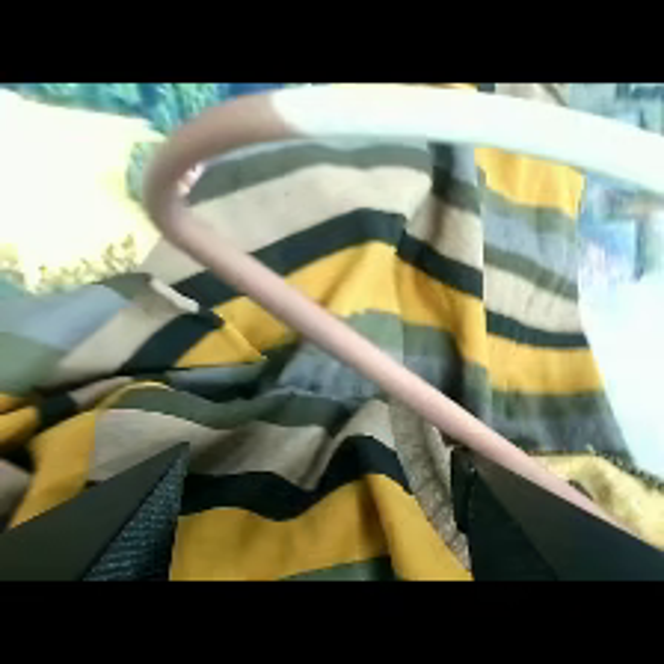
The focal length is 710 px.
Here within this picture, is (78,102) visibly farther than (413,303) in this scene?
No

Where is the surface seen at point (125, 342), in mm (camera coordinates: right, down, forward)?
(-62, -1, 241)

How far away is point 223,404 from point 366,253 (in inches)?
3.14

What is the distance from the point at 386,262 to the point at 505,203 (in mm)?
143

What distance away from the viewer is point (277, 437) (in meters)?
0.270

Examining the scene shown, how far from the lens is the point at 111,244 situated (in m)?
0.249

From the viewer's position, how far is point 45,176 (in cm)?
23.5

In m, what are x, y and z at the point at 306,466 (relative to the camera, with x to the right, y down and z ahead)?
(-0.002, 0.047, 0.274)

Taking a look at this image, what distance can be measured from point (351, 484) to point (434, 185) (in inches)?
5.91

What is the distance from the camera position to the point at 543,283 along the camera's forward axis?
421mm

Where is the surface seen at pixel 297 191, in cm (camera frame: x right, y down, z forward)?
(-0.5, -5.8, 26.8)

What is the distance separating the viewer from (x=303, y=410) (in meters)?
0.282

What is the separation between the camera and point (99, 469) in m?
0.222

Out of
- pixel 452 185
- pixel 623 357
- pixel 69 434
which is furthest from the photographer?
pixel 623 357

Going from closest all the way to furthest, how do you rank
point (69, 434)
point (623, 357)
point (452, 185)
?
point (69, 434)
point (452, 185)
point (623, 357)

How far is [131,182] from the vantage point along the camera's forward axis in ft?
0.836

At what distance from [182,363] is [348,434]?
0.239 ft

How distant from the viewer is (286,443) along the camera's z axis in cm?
27.2

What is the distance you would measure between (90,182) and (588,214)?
377mm

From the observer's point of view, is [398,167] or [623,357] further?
[623,357]

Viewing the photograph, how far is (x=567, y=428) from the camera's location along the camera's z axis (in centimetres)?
43.3

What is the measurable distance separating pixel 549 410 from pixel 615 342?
0.129 meters

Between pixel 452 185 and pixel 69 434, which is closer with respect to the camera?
pixel 69 434
